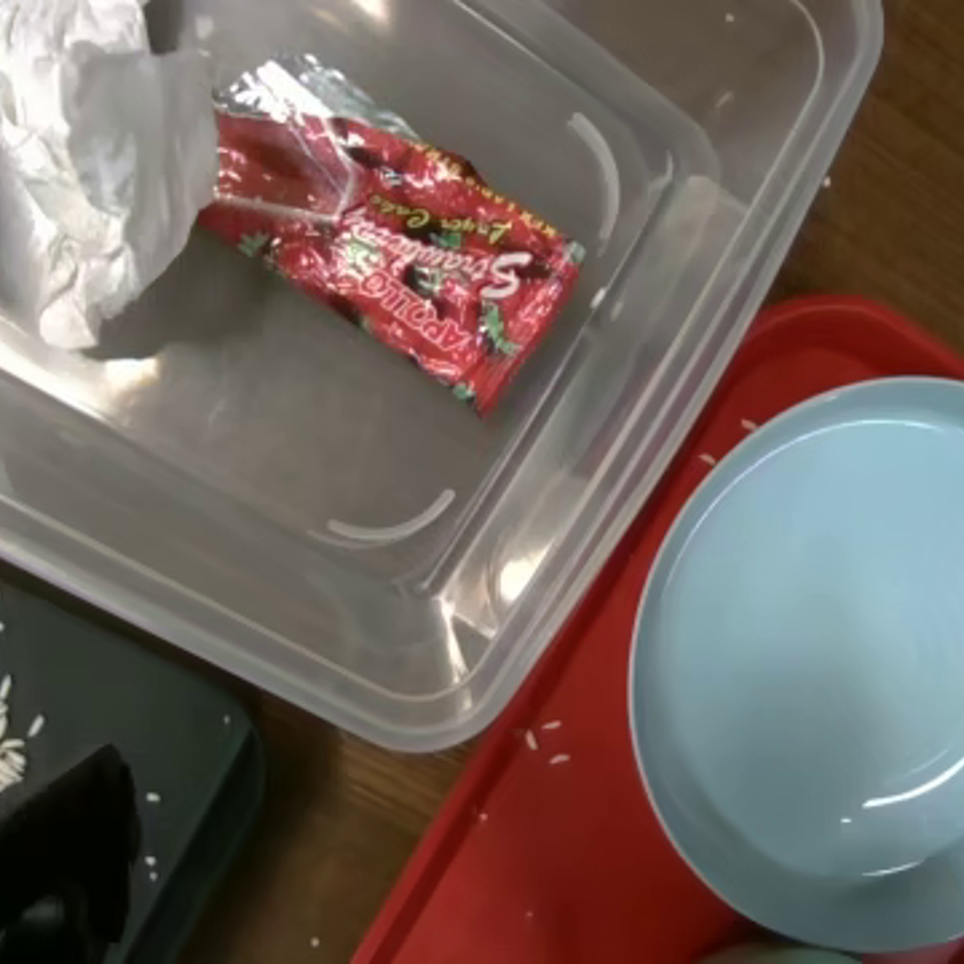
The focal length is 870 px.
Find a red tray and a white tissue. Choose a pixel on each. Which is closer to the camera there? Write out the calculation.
Red tray: pixel (547, 879), depth ≈ 28.0 cm
White tissue: pixel (100, 137), depth ≈ 21.5 cm
Depths: 21.5 < 28.0
Answer: white tissue
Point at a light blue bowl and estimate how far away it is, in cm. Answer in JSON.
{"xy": [898, 606], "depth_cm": 29.6}
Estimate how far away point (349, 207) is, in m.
0.235
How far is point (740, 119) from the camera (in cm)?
25.9
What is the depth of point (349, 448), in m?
0.259
